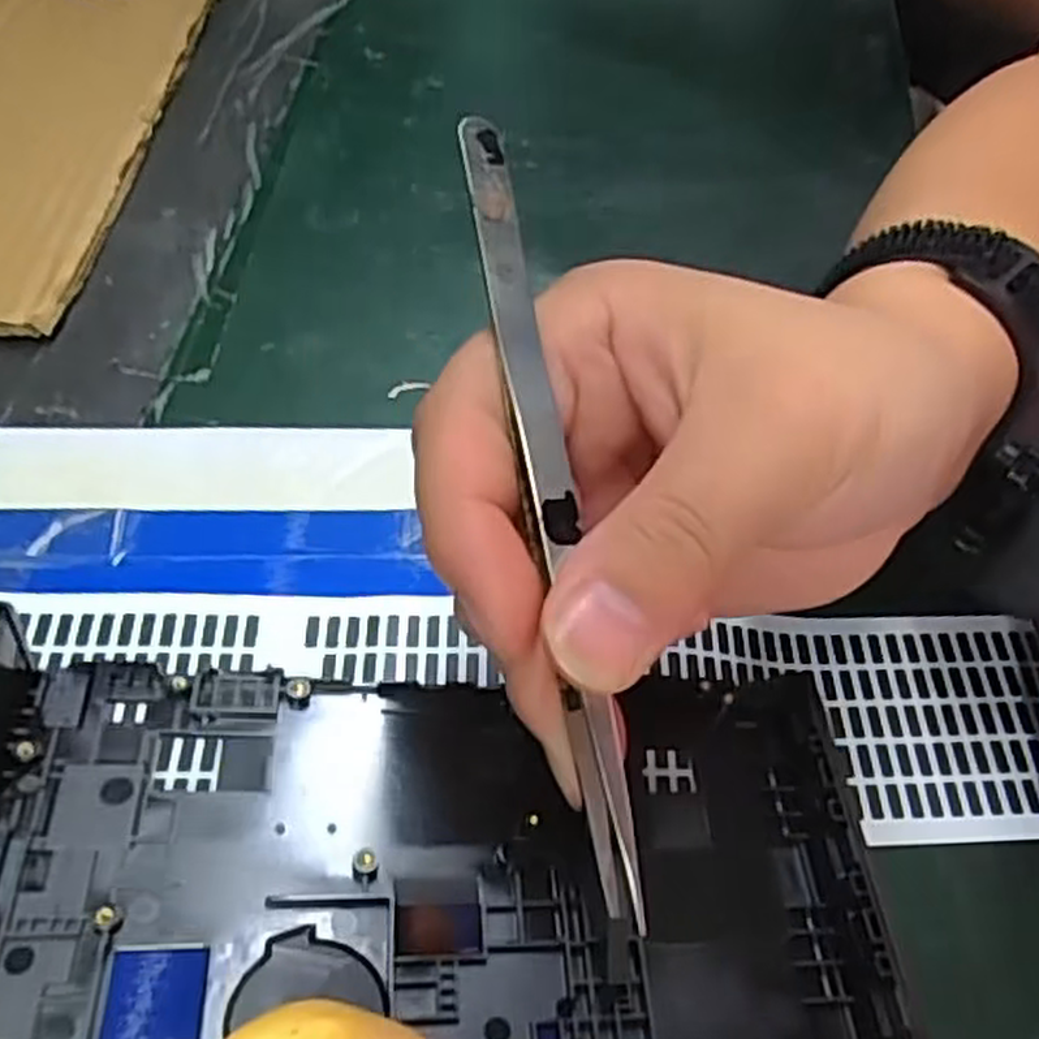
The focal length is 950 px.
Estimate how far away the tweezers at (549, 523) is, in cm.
15.1
